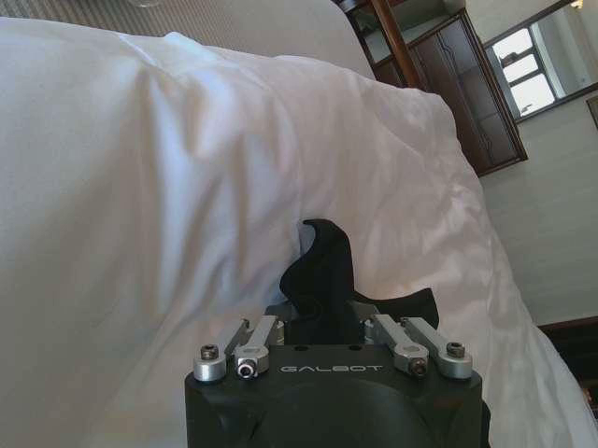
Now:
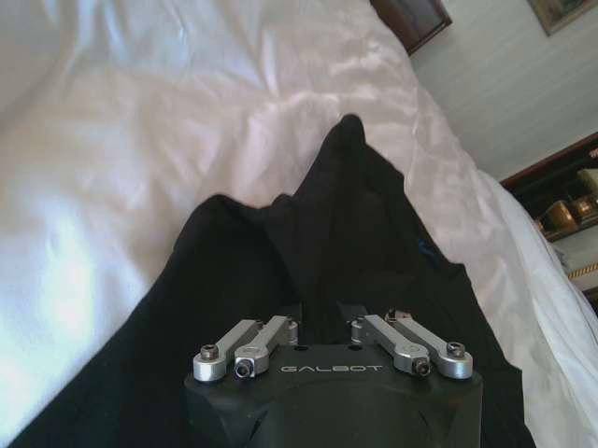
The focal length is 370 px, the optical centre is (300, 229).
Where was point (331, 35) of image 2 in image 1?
[429, 197]
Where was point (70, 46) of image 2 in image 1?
[177, 317]
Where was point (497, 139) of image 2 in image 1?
[550, 280]
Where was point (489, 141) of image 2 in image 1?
[540, 280]
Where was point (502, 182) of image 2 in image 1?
[546, 326]
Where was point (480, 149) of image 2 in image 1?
[529, 285]
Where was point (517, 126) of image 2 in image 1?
[574, 273]
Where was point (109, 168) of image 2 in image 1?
out of view
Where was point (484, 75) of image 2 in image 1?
[548, 214]
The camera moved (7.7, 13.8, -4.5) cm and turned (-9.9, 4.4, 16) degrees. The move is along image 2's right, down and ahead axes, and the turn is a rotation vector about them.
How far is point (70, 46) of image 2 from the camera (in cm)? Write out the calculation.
Match in image 1: (177, 317)
Lens distortion: small
With the camera's turn undone = (177, 317) rotated by (9.9, -4.4, -16) degrees = (170, 288)
Disparity in y = 288 - 46 = 242 px
Pixels from centre = 288 - 229 = 59 px
Depth = (focal length · move down - pixels from centre · move ahead) / disparity = (370 · 13.8 - 59 · (-4.5)) / 242 = (5106 - (-265.5)) / 242 = 5371.5 / 242 = 22.2 cm
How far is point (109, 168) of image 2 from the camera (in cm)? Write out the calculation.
Match in image 1: out of view, so can't triangulate
Depth ≈ 19.7 cm
